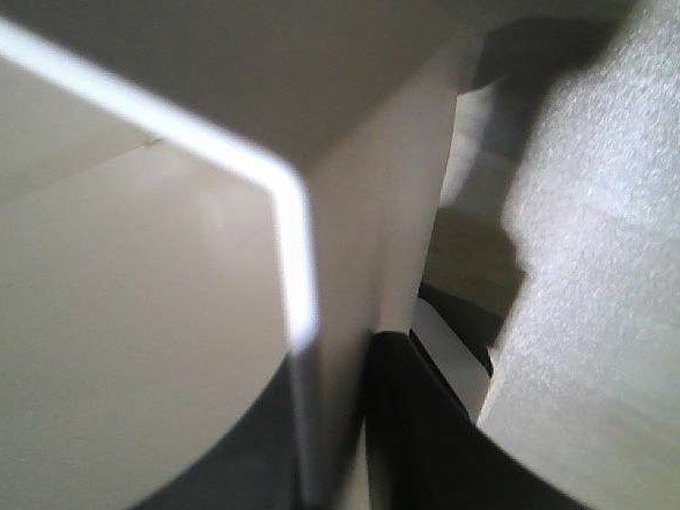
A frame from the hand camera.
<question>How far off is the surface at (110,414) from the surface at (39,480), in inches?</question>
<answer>1.6 inches</answer>
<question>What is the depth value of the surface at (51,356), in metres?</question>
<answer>0.266 metres</answer>
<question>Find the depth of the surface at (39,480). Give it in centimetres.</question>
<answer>21.6 centimetres</answer>
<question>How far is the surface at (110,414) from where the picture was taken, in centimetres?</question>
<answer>25.2 centimetres</answer>
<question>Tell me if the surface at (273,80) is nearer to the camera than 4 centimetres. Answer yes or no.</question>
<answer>no</answer>
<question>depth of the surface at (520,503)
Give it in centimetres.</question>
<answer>6.4 centimetres</answer>
